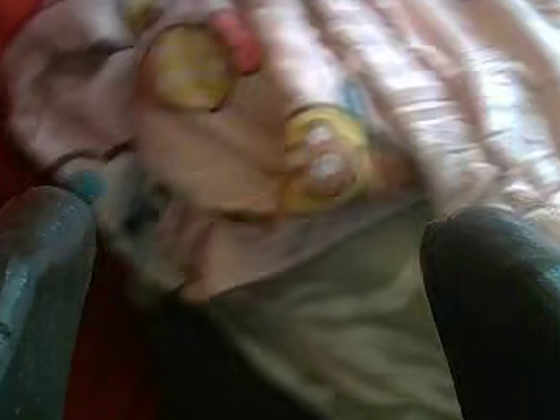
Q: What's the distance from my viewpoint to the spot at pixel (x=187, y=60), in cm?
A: Around 43.2 centimeters
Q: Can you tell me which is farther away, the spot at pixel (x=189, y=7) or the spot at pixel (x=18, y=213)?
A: The spot at pixel (x=189, y=7)
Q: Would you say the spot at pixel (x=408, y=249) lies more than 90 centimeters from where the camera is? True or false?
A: False
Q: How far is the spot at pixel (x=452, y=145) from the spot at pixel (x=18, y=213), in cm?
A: Around 36.8 centimeters
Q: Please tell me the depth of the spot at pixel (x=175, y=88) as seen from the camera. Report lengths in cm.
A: Around 42.8 centimeters
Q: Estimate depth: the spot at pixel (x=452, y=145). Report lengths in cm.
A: Around 42.3 centimeters
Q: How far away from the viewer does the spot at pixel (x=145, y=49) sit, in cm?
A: Around 44.6 centimeters
